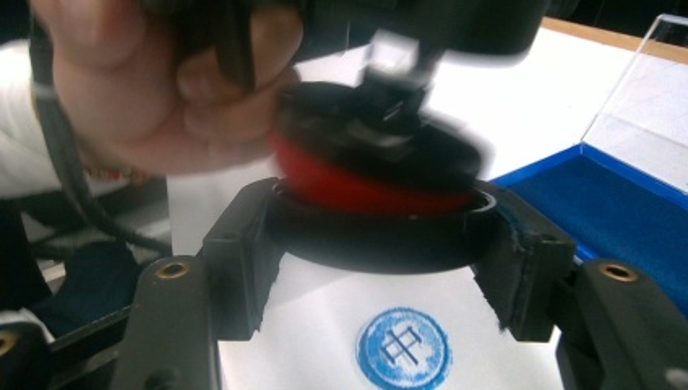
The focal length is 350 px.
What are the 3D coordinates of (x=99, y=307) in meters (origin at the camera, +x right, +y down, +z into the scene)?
(-0.184, 0.085, 0.264)

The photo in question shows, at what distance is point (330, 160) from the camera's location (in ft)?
0.251

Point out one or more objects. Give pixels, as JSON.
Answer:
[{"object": "black base ring", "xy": [374, 239]}]

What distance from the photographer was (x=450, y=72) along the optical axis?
1.300ft

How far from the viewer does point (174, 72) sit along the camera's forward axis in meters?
0.129

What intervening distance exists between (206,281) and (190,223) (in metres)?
0.202

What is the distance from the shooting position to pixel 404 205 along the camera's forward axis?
7.6cm

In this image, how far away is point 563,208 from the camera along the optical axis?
20.2cm

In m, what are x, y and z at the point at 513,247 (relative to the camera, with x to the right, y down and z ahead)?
(0.037, 0.011, 0.076)

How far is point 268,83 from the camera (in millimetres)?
133

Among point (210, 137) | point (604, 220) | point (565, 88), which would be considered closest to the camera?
point (210, 137)

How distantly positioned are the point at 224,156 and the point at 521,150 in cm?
22.6

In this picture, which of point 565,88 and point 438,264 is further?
point 565,88

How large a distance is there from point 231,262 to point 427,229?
0.041m

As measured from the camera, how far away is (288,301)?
192 mm

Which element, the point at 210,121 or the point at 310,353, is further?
the point at 310,353

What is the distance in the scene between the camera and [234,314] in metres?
0.073
